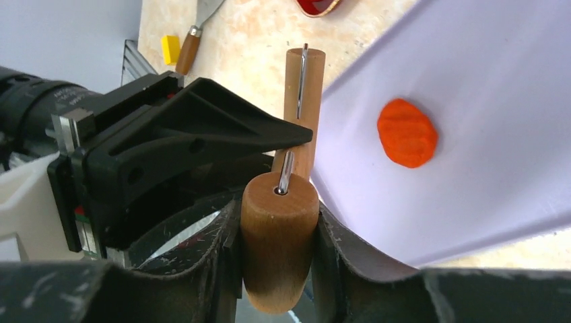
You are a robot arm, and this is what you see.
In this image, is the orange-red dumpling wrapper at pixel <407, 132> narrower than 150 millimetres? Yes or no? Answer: yes
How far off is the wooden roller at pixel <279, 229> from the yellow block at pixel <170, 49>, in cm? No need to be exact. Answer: 55
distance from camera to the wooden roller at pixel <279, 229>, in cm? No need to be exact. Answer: 10
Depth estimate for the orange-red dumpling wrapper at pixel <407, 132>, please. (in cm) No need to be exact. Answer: 29
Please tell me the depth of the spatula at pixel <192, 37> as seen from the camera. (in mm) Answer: 502
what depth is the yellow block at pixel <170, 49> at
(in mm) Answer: 546
